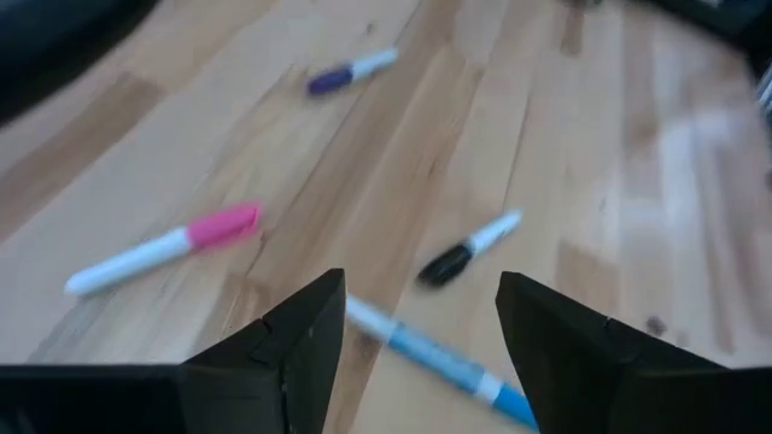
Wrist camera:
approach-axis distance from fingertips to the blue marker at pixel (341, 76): 19cm
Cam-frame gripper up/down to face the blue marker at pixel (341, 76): up
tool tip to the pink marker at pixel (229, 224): 13cm
